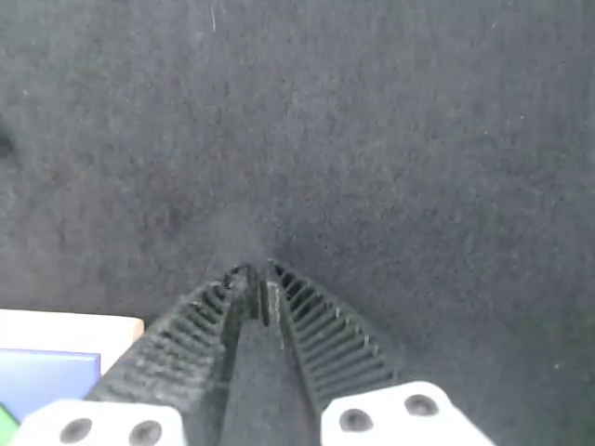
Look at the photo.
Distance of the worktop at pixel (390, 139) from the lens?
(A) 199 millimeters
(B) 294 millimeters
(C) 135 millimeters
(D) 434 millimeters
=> C
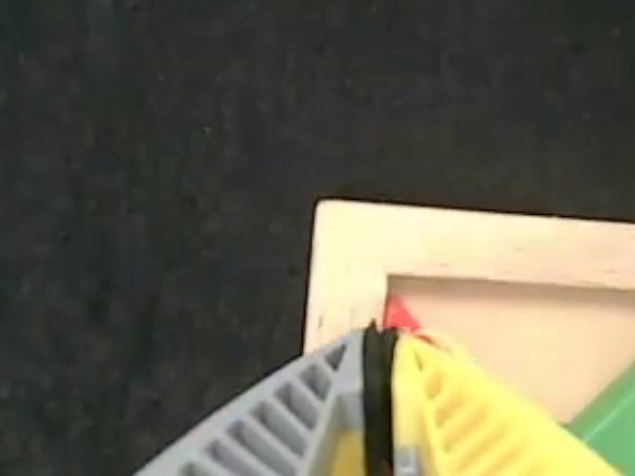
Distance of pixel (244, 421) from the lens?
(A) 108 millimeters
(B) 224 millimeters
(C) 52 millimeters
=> A
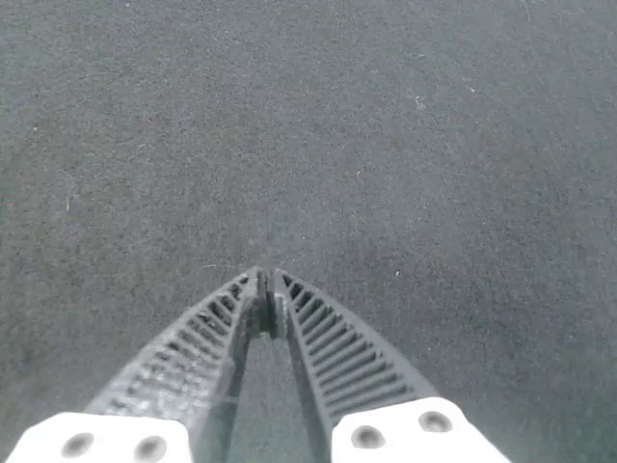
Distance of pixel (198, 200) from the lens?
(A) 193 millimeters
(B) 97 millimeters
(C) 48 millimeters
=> A
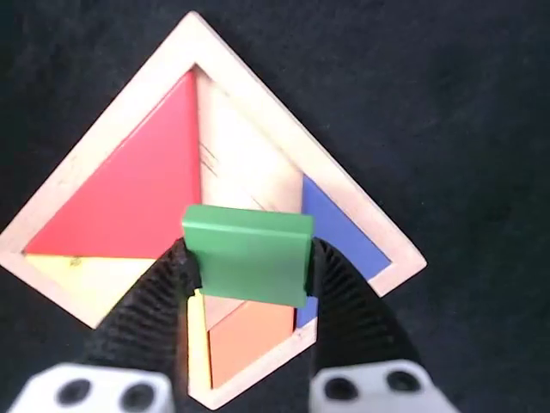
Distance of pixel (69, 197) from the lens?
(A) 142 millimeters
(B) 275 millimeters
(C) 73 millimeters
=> A
